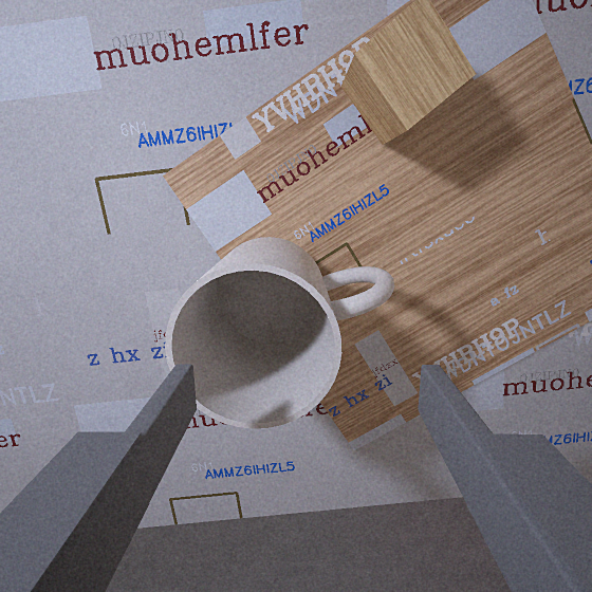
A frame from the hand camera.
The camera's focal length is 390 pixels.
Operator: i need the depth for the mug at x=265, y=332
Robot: I'd say 287 millimeters.
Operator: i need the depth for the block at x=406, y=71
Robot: I'd say 194 millimeters.
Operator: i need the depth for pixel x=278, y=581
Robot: I'd say 1382 millimeters.
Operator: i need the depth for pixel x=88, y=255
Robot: I'd say 279 millimeters.
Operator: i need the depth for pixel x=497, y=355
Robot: I'd say 296 millimeters.
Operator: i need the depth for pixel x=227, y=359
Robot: I'd say 239 millimeters.
